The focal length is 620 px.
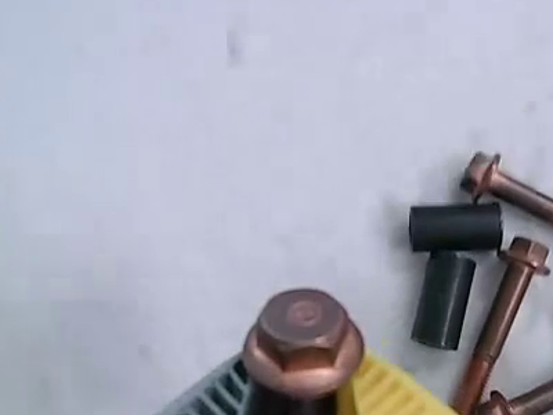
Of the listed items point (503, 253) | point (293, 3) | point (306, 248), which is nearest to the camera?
point (503, 253)

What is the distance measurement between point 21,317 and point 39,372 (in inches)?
0.97

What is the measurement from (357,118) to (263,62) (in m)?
0.049

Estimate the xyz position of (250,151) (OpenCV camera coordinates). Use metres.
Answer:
(-0.011, -0.023, 0.268)

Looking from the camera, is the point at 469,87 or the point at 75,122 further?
the point at 75,122

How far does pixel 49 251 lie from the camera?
27.4cm

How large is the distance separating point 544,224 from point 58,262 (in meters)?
0.199

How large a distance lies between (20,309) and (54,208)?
0.045 m

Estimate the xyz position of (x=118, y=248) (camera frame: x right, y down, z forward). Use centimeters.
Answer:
(-6.6, 1.7, 26.9)

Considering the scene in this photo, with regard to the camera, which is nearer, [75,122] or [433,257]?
[433,257]

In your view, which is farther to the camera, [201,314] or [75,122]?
[75,122]

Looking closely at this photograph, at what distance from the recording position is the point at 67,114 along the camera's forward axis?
0.950 ft

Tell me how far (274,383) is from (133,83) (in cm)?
21.1

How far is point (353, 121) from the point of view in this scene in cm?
26.3

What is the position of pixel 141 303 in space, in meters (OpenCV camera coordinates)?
(-0.055, 0.040, 0.260)

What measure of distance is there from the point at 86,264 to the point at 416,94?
155mm

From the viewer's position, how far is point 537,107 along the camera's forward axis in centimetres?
25.0

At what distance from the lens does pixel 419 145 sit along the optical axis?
10.04 inches

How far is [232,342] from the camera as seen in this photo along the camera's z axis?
249 mm

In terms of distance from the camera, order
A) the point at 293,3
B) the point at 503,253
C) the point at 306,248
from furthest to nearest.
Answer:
the point at 293,3
the point at 306,248
the point at 503,253

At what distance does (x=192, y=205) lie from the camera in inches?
10.52

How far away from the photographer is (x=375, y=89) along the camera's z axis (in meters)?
0.265

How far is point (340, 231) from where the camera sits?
9.92 inches
